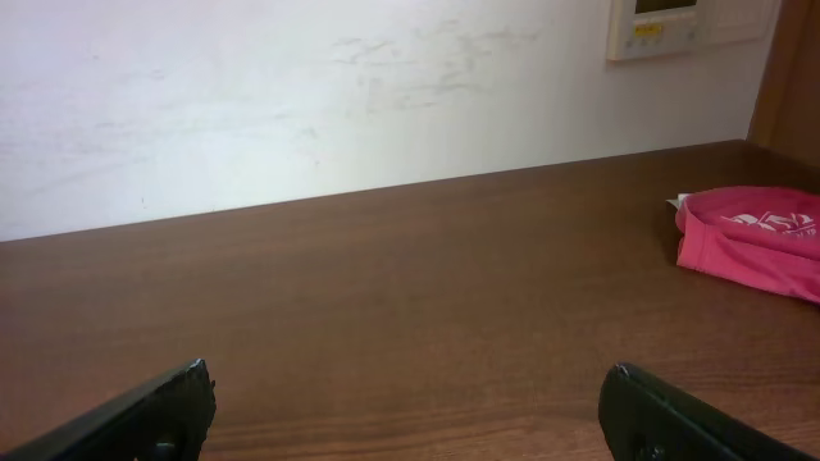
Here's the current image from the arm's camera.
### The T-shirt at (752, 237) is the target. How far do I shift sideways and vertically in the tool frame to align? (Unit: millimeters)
Right by 305 millimeters / down by 87 millimeters

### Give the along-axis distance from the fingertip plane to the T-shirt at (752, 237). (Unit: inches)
Roughly 10.2 inches

